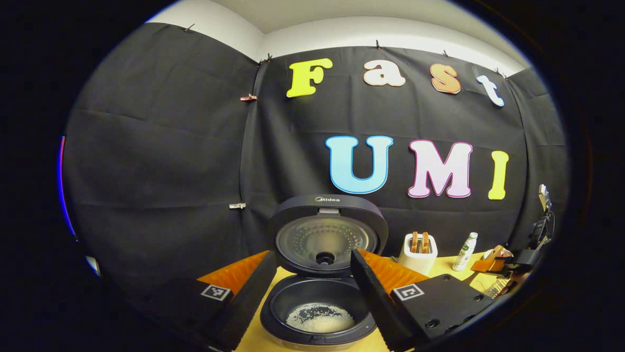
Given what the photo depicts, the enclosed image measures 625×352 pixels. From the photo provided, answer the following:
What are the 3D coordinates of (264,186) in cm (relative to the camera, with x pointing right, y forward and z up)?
(-28.2, 96.8, -7.0)

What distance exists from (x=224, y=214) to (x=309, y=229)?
28.06 inches

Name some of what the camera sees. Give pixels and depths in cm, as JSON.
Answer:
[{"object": "holder", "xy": [417, 258], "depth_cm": 41.6}]

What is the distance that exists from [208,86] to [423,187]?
1.260 m

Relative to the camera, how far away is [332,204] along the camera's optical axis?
263 millimetres

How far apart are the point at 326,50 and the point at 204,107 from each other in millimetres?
868

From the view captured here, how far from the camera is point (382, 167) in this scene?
2.484 feet

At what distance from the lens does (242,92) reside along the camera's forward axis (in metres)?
0.909

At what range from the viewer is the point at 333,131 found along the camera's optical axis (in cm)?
83.5

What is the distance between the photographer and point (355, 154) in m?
0.802

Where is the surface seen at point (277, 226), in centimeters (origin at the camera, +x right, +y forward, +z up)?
(-6.4, 29.6, -10.6)

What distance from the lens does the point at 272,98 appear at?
96.0 cm

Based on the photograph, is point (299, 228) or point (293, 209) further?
point (299, 228)

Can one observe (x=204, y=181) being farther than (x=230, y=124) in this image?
No

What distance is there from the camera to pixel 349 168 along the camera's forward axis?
2.661 ft

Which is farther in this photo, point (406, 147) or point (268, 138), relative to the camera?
point (268, 138)

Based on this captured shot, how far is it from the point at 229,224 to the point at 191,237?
0.262m

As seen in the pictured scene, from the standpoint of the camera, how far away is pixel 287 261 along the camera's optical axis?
0.349 metres
